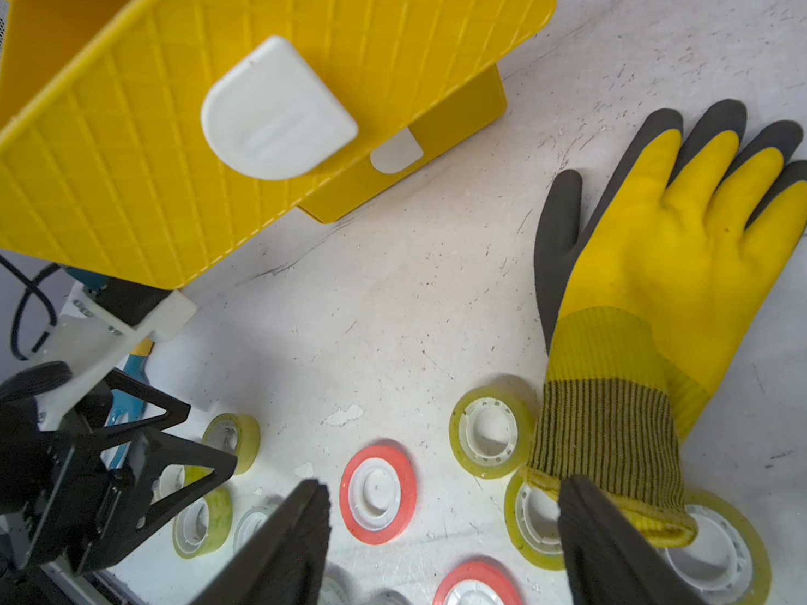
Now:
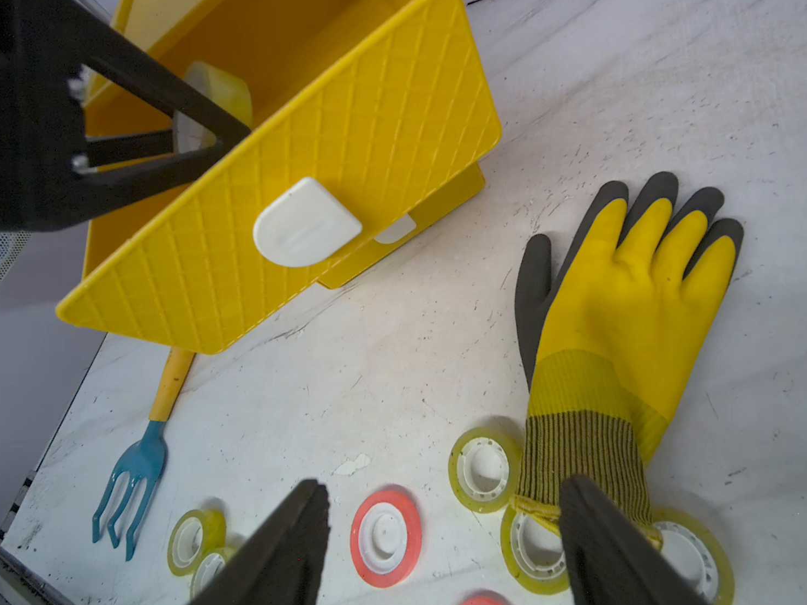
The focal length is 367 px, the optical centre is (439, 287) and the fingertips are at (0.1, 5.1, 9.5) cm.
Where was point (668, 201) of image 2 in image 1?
[735, 134]
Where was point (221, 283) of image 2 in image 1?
[168, 195]
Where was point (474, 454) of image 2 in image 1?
[479, 414]
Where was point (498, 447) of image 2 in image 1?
[506, 408]
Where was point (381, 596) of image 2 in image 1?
[371, 551]
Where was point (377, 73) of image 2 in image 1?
out of view
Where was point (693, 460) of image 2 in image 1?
[730, 438]
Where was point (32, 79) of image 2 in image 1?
out of view
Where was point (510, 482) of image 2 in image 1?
[519, 449]
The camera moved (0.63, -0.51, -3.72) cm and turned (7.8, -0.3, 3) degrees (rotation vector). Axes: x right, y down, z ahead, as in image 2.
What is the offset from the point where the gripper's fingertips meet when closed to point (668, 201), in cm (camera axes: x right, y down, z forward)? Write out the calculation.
Same point in image 1: (735, 134)
Lens distortion: small
With the camera's turn undone = (735, 134) rotated by (-7.8, 0.3, -3) degrees = (717, 175)
Parallax in x = 717 - 668 = 49 px
Pixels from centre = 717 - 439 = 278 px
Depth = (focal length * move right - pixels from centre * move ahead) / parallax = (367 * 0.63 - 278 * (-3.72)) / 49 = (231.21 - (-1034.16)) / 49 = 1265.37 / 49 = 25.8 cm
Right of the camera ~ 16.2 cm
Down from the camera ~ -5.6 cm
From the fingertips = (right, down, depth) - fingertips = (16.2, -5.6, 25.8) - (0.1, 5.1, 9.5) = (16.1, -10.7, 16.3) cm
Would closing now pinch that exact spot? no
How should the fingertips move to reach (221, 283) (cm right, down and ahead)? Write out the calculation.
Same point in image 1: (168, 195)
Lens distortion: small
With the camera's turn undone = (168, 195) rotated by (-7.8, 0.3, -3) degrees = (174, 261)
Parallax in x = 174 - 221 = -47 px
Pixels from centre = 174 - 439 = -265 px
Depth = (focal length * move right - pixels from centre * move ahead) / parallax = (367 * 0.63 - (-265) * (-3.72)) / (-47) = (231.21 - 985.8) / (-47) = -754.59 / (-47) = 16.1 cm
Right of the camera = (x - centre x) * depth / focal length = (221 - 439) * 16.1 / 367 = -9.6 cm
Down from the camera = (y - centre y) * depth / focal length = (283 - 287) * 16.1 / 367 = -0.2 cm
From the fingertips = (right, down, depth) - fingertips = (-9.6, -0.2, 16.1) - (0.1, 5.1, 9.5) = (-9.7, -5.3, 6.6) cm
Would closing now pinch that exact spot? no
